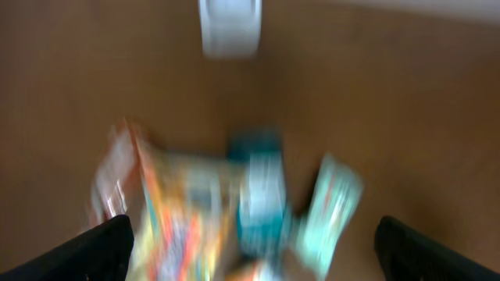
Query: Do you need to move left to be aligned with the green packet @ (318, 229)? Return JSON.
Result: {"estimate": false}
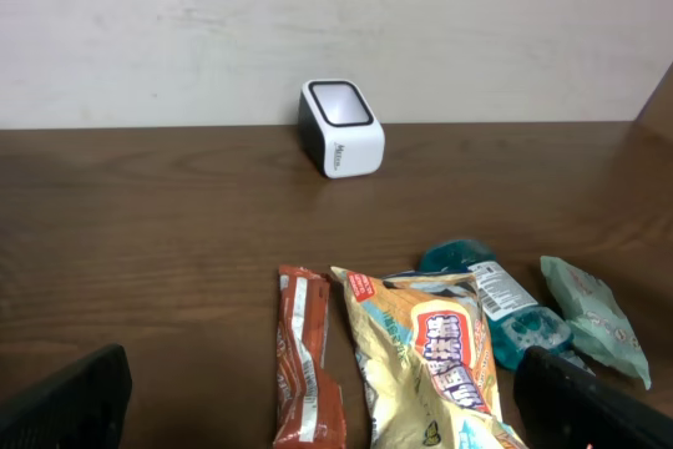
Query: Do you need to move left to be aligned with the green packet @ (606, 338)? Return JSON.
Result: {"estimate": false}
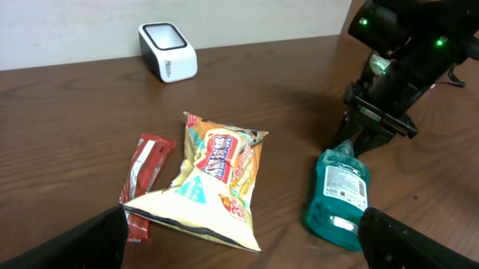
Query: Do you need to move left to be aligned with the packet @ (202, 206)? Return JSON.
Result: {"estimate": true}
